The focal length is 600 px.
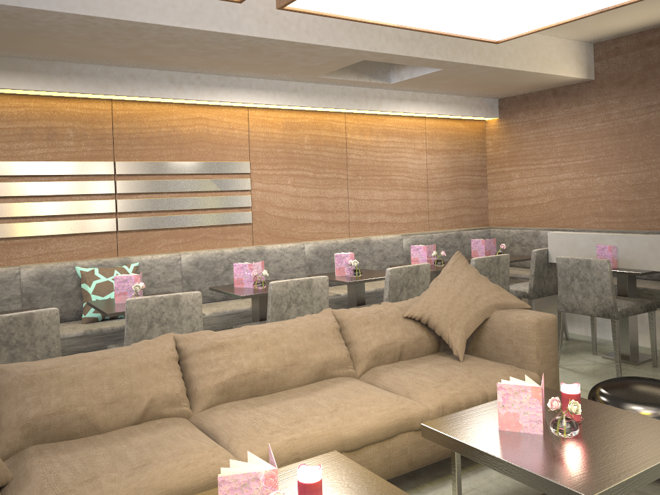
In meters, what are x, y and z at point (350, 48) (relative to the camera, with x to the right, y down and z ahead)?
(0.13, -1.29, 3.82)

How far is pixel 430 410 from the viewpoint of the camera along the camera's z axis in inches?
96.4

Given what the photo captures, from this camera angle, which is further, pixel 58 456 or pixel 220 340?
pixel 220 340

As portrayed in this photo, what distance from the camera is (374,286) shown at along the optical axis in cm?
509

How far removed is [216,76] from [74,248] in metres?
1.62

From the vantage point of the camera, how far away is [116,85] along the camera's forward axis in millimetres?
4088

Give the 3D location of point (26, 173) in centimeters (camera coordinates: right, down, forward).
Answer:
(-201, -49, 398)

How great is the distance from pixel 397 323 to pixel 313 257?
2.12m

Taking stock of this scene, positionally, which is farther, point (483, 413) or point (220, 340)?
point (220, 340)

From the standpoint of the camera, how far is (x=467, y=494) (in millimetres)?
2516

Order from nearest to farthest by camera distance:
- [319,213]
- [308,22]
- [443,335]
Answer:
1. [443,335]
2. [308,22]
3. [319,213]

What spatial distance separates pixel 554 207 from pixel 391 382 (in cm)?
369

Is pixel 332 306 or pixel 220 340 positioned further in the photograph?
pixel 332 306

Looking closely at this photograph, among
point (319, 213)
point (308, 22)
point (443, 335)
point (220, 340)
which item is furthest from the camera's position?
point (319, 213)

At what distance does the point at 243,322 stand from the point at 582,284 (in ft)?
7.56

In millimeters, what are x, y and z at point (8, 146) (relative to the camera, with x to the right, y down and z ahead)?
(-2115, -663, 3921)

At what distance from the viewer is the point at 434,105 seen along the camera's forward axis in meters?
5.70

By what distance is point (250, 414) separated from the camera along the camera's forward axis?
2358 millimetres

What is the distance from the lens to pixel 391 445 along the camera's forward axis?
2.36 meters

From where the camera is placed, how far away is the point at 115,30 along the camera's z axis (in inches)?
127

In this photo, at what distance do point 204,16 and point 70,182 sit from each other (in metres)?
1.62

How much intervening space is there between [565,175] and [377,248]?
1.92 metres

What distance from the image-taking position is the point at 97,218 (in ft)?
14.0
